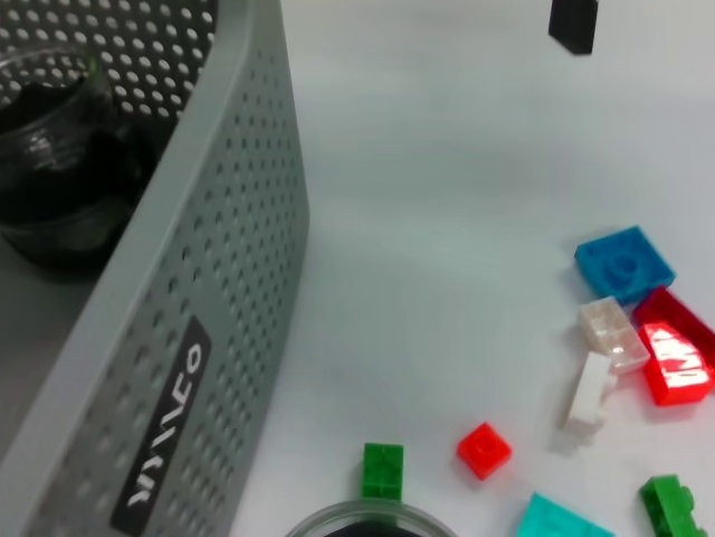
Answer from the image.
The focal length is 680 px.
The span of the green block from edge to edge is 15 millimetres.
The camera depth at the green block is 264 millimetres.
